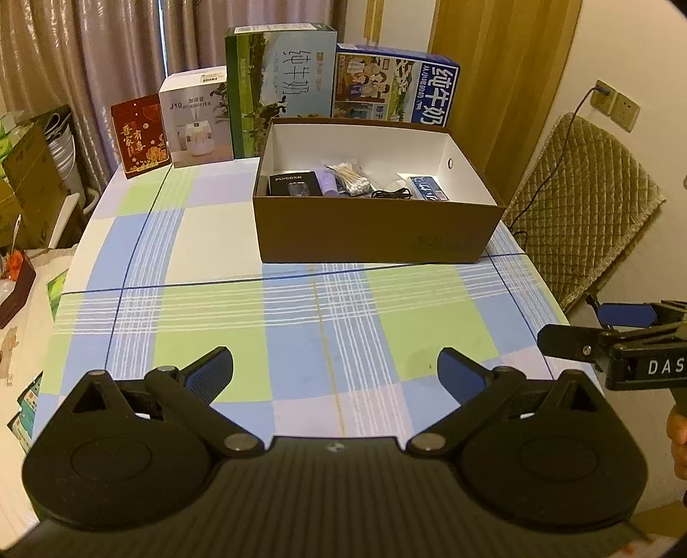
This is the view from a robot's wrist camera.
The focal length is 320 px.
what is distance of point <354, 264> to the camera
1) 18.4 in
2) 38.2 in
1
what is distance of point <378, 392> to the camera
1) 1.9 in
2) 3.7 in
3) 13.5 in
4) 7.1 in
3
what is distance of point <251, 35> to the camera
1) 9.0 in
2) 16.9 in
2
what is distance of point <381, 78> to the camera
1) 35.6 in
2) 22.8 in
2
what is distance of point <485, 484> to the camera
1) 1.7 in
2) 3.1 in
1
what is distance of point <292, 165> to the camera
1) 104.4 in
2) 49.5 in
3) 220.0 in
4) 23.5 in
4
